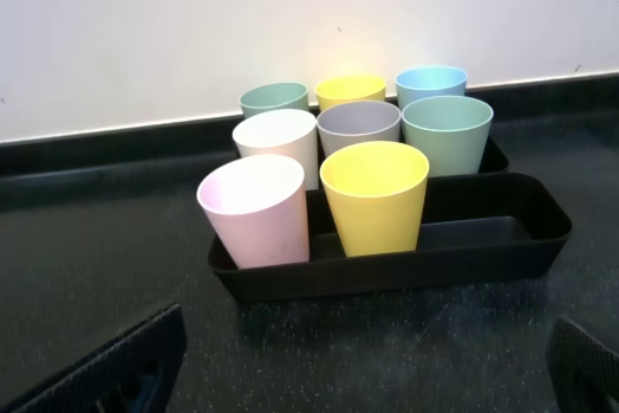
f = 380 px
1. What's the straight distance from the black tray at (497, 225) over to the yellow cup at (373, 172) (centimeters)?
Around 12.4cm.
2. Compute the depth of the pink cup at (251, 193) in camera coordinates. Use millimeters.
Around 289mm.
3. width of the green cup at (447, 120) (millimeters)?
Around 68mm.
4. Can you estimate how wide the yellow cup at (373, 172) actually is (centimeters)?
Around 6.4cm.
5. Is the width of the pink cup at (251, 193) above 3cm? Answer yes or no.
Yes.
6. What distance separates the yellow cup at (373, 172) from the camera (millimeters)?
Around 299mm.
